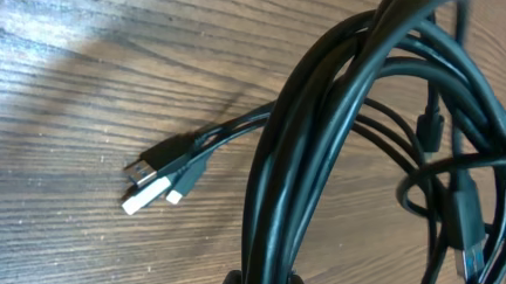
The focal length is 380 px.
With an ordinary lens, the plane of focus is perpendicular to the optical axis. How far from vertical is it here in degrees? around 50 degrees
